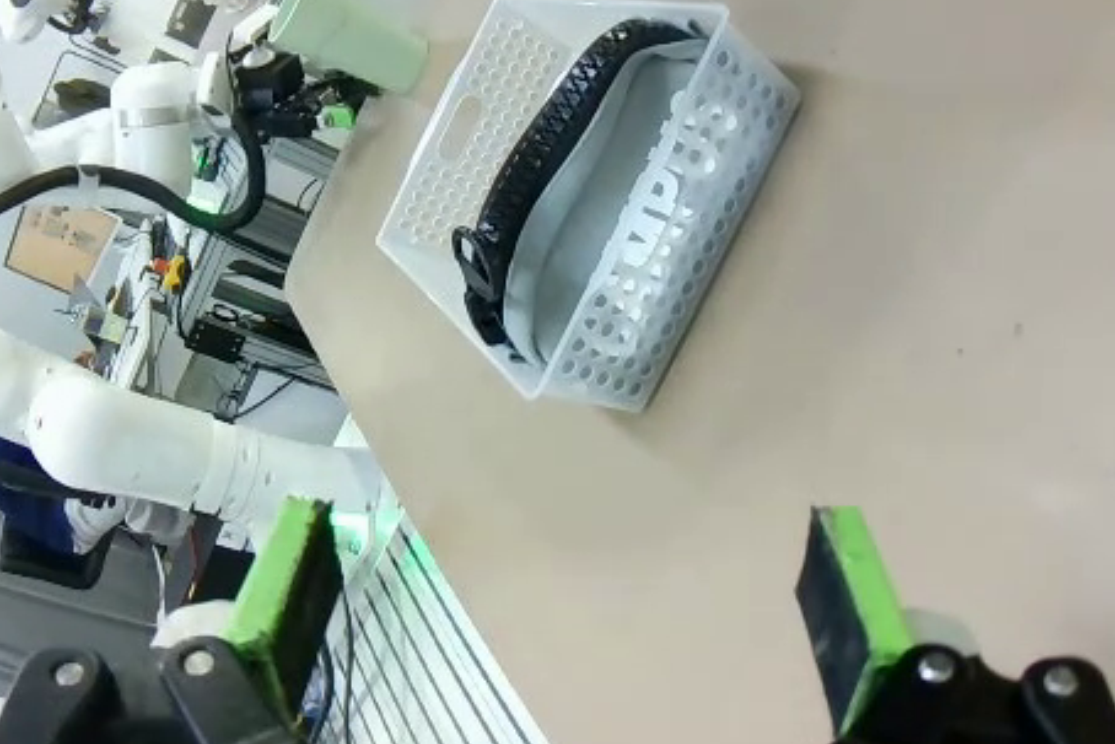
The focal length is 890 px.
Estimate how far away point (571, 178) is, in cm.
45.3
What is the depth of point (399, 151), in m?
0.921
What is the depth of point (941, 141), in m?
0.365
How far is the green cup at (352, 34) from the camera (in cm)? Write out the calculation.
Physical span ~ 7.6 cm
Opposite edges: (337, 70), (365, 5)
Apparent span = sqrt((365 - 337)**2 + (70 - 5)**2) = 71 px
Distance from the camera = focal length * physical span / apparent span = 890 * 7.6 / 71 = 95.3 cm
